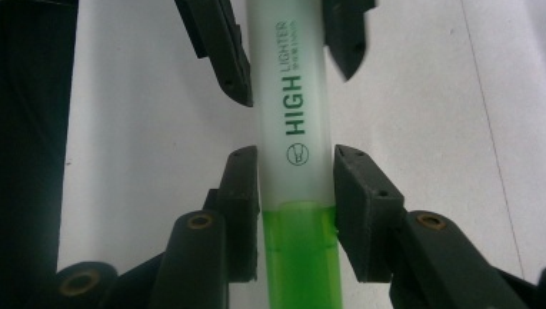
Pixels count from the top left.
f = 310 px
i need the depth for pixel (x=418, y=122)
Answer in a sentence.

The camera sees pixel (x=418, y=122) at a depth of 0.148 m.

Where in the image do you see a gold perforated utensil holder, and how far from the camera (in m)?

I don't see the gold perforated utensil holder anywhere in the frame.

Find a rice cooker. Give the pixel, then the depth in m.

No rice cooker in view, so I can't say.

Which is further into the scene, pixel (x=486, y=17) or pixel (x=100, y=255)? Answer in a sentence.

From the camera's viewpoint, the farther of pixel (x=486, y=17) and pixel (x=100, y=255) is pixel (x=486, y=17).

